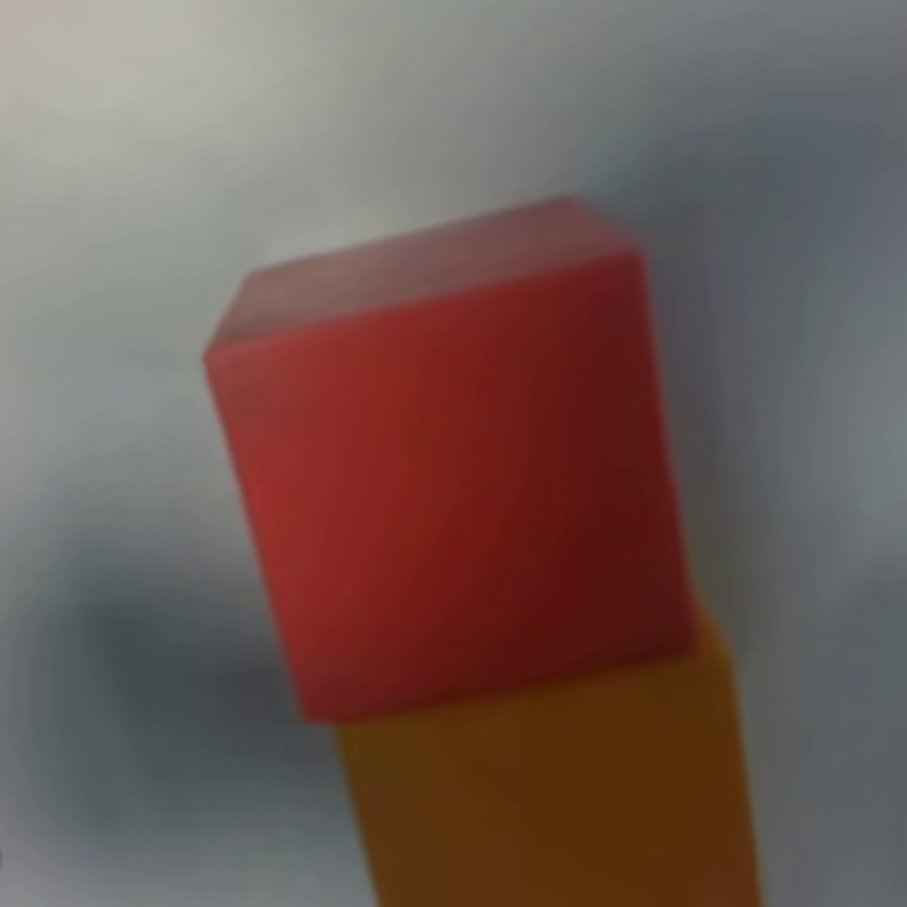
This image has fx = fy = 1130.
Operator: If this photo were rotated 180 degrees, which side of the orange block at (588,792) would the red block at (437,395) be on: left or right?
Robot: right
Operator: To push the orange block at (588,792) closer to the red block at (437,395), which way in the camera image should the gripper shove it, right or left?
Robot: left
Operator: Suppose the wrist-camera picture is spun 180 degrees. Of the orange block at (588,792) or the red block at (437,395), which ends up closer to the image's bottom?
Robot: the red block
